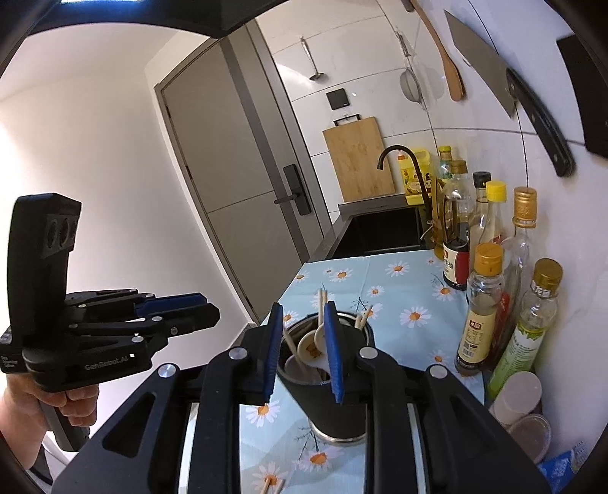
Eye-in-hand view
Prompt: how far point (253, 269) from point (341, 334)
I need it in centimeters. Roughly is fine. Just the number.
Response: 159

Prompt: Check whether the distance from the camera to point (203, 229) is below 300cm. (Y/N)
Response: Y.

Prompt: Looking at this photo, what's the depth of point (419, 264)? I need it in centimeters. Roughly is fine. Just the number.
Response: 55

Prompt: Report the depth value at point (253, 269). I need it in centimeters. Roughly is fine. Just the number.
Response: 164

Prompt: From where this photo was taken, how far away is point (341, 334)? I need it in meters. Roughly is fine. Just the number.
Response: 0.10

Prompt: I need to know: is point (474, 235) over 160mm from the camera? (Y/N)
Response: Y.

